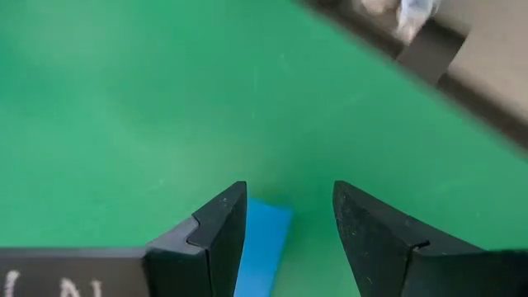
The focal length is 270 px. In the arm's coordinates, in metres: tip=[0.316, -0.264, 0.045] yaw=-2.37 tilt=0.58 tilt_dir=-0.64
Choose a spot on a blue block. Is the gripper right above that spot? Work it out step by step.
Blue block: pixel (264, 247)
Going straight down, the gripper lands at: (291, 201)
Gap right in the picture ~ -0.015 m
Gap up in the picture ~ -0.024 m
Picture right, in the arm's axes = (cos(yaw), sin(yaw)) = (cos(-2.37), sin(-2.37)) = (-0.717, -0.697)
Picture up, in the arm's axes = (-sin(yaw), cos(yaw)) = (0.697, -0.717)
Move = gap right * picture right + gap up * picture up = -0.015 * (-0.717, -0.697) + (-0.024) * (0.697, -0.717) = (-0.006, 0.028) m
Target = tip + move = (0.316, -0.264) + (-0.006, 0.028) = (0.310, -0.236) m
Distance to move = sqrt((-0.006)**2 + 0.028**2) = 0.029 m
Lined up (within 0.02 m)? 0.029 >= 0.02, so no
